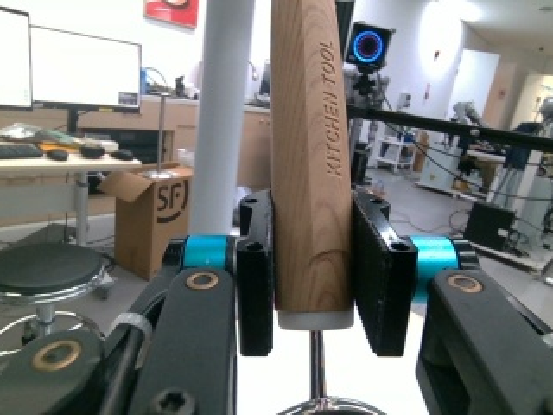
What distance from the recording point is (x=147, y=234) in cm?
179.4

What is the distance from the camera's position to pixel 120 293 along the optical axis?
5.806 feet

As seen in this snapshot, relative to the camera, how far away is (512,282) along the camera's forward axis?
2626 millimetres

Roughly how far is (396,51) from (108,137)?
4.335 m

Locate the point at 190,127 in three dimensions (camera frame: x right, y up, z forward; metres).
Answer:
(-0.665, 0.625, 2.912)

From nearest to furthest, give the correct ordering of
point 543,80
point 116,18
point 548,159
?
point 116,18 → point 548,159 → point 543,80

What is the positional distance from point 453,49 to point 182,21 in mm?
3681

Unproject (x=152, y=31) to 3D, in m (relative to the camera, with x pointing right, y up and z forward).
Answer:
(-1.024, 1.453, 3.086)

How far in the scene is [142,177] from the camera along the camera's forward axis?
1735 millimetres

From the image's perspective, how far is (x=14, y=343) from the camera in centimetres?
129.0

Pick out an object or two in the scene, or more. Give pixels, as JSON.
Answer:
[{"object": "pole", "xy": [223, 121]}, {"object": "handle", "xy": [310, 156]}]

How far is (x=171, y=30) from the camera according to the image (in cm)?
320.7

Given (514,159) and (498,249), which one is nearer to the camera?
(498,249)

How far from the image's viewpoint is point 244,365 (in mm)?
529

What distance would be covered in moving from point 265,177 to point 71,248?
2385 millimetres

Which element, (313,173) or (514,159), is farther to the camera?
(514,159)

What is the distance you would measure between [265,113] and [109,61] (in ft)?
5.986

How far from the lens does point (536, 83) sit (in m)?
4.912
